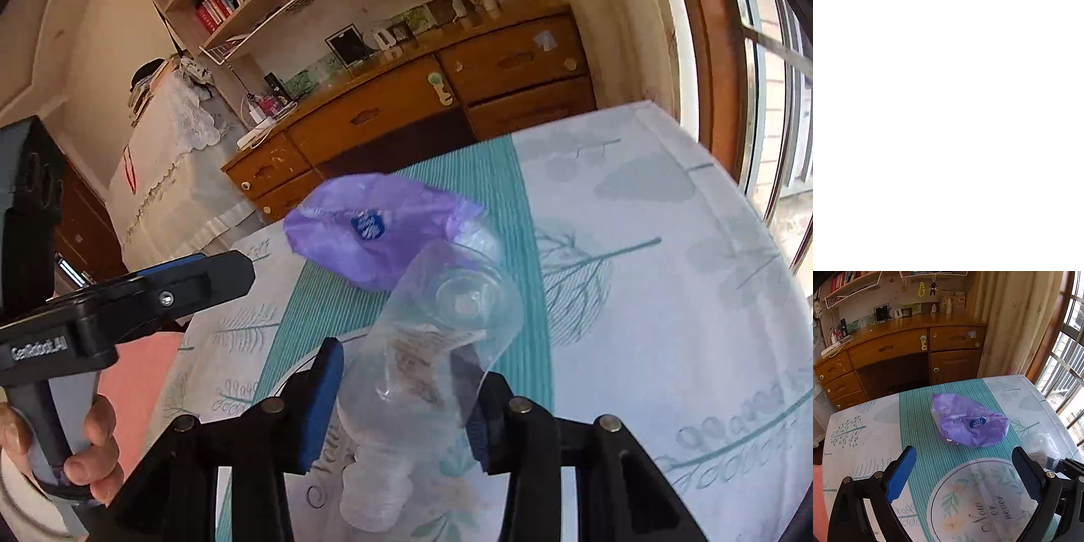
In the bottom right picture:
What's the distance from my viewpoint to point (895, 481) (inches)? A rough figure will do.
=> 3 inches.
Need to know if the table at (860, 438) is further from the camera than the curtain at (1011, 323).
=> No.
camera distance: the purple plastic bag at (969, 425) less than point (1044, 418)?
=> Yes.
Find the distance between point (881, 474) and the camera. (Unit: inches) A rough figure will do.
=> 3 inches.
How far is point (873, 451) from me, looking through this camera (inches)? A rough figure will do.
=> 8 inches.
